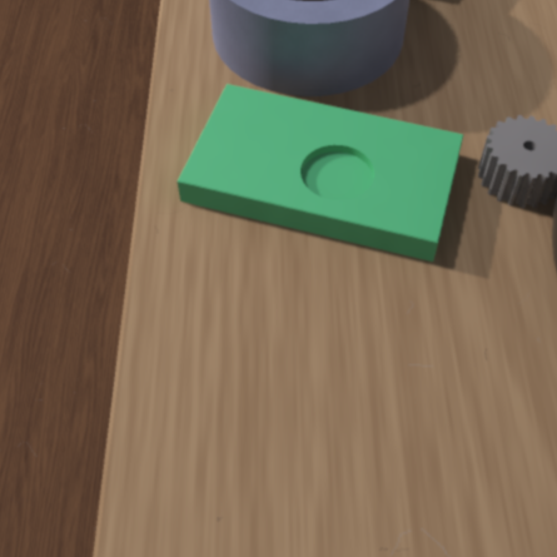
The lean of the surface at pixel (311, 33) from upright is 0 degrees.
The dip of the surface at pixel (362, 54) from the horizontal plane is 90 degrees.
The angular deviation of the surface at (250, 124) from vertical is 90 degrees.
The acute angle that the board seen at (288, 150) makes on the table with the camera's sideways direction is 17 degrees.
